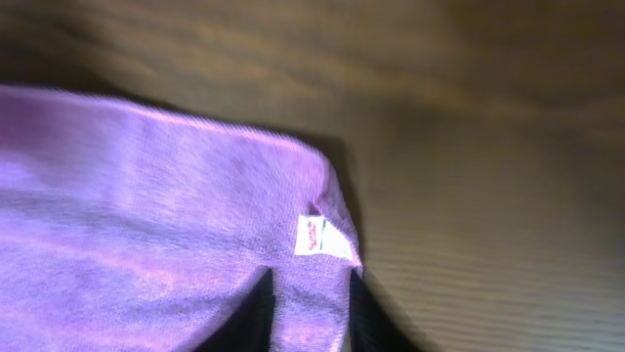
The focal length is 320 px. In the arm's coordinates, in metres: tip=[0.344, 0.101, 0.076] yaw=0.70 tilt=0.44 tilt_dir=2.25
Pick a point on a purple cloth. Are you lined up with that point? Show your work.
Purple cloth: pixel (154, 197)
Going straight down, the gripper lands at: (308, 236)
Gap right in the image ≈ -0.089 m
Gap up in the image ≈ 0.021 m
Image right, in the arm's axes = (cos(yaw), sin(yaw)) = (cos(0.70), sin(0.70)) = (0.765, 0.644)
Image up, in the arm's axes = (-sin(yaw), cos(yaw)) = (-0.644, 0.765)
Move = gap right · image right + gap up · image up = -0.089 · (0.765, 0.644) + 0.021 · (-0.644, 0.765) = (-0.082, -0.041) m
Target = tip + move = (0.344, 0.101) + (-0.082, -0.041) = (0.262, 0.060) m
Length of the move = √((-0.082)² + (-0.041)²) = 0.092 m
Lined up (within 0.02 m)? 0.092 ≥ 0.02, so no
